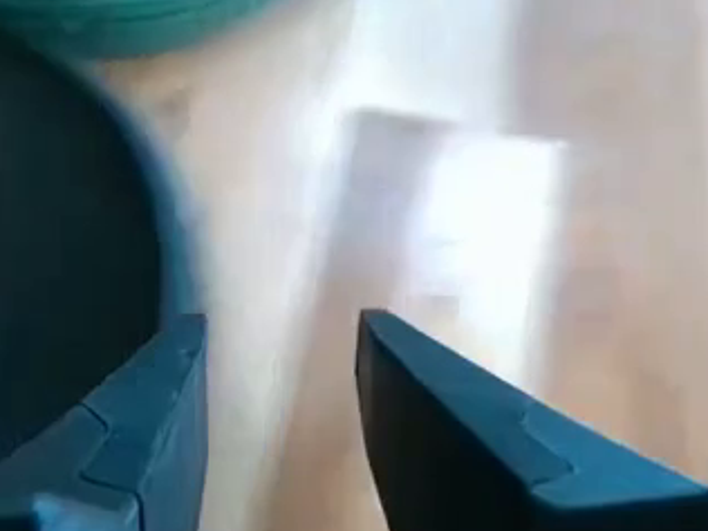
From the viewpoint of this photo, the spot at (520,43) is 16.7 centimetres away.
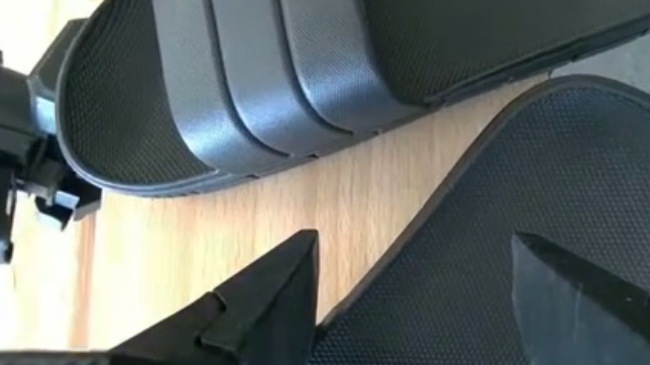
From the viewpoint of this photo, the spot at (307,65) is 14.4 centimetres away.
